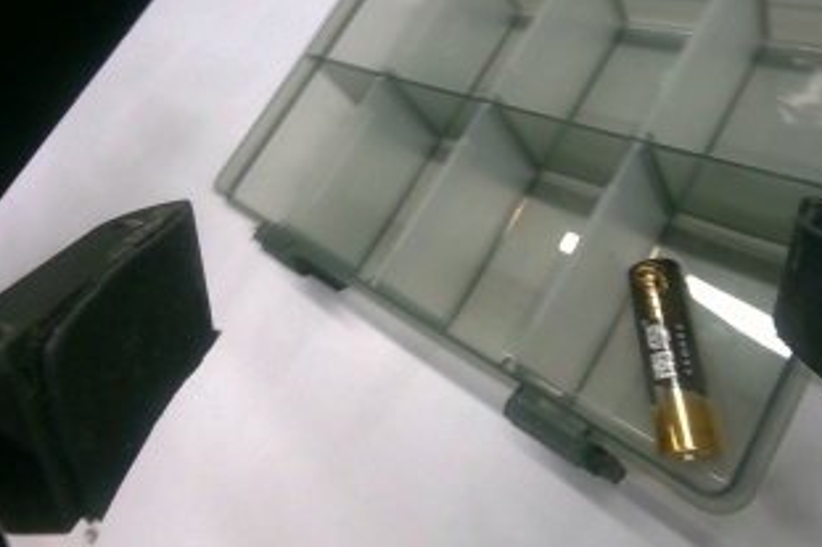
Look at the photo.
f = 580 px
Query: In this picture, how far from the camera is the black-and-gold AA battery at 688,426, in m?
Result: The camera is 0.133 meters from the black-and-gold AA battery at 688,426.
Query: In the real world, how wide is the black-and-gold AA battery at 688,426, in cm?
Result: 1.2 centimeters
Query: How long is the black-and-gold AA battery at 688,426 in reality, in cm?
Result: Best guess, 4.8 centimeters.
